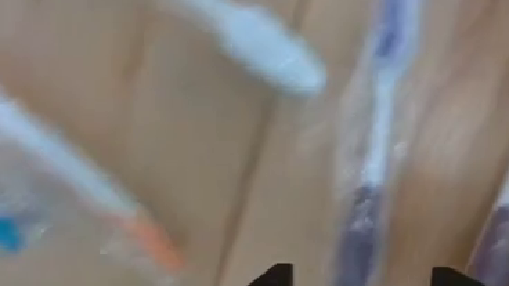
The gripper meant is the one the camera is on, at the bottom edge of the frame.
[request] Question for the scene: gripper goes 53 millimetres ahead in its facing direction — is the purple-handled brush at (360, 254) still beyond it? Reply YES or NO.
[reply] NO
